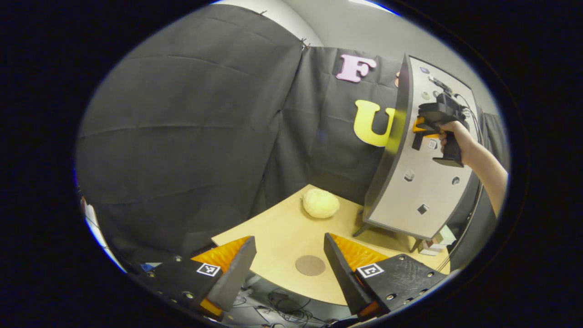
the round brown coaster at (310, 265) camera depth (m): 0.359
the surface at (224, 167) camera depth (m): 0.796
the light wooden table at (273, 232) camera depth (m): 0.490
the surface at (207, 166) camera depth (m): 0.703
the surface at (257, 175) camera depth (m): 1.032
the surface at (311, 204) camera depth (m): 0.650
